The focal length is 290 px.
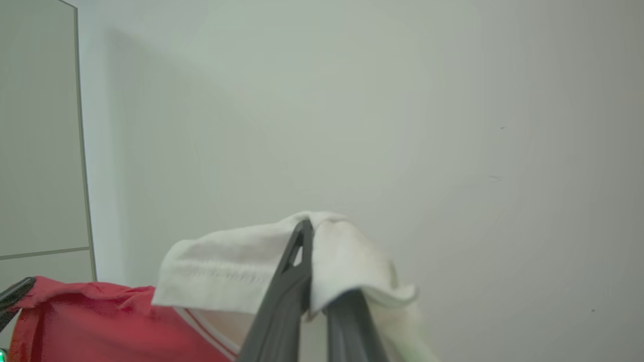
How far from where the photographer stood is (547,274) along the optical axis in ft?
1.76

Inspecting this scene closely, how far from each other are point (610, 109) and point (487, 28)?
24.7 cm

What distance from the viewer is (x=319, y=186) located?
685mm

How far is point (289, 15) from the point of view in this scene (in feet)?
2.27

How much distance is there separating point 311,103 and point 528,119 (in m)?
0.44

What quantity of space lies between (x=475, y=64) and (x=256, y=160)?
52.4 centimetres

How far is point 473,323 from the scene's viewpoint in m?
0.60

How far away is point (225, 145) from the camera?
75.9cm

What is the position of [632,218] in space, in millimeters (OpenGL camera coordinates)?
(525, -63, -469)

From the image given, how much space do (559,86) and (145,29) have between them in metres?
1.04

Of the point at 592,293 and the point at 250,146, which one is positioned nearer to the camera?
the point at 592,293

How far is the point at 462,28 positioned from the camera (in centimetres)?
55.6

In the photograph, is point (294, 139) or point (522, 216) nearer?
point (522, 216)

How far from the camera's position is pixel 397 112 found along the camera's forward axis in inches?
24.36

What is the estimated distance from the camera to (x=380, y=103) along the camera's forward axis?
631 millimetres

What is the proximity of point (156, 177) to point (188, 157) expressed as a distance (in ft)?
0.46

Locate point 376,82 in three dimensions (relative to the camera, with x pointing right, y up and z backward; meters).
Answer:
(0.118, 0.215, -0.632)

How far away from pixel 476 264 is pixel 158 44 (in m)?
1.01

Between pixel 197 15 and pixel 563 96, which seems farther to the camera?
pixel 197 15

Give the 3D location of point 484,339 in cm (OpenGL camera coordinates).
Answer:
(33.9, -33.1, -59.0)

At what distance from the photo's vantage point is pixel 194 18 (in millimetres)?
781
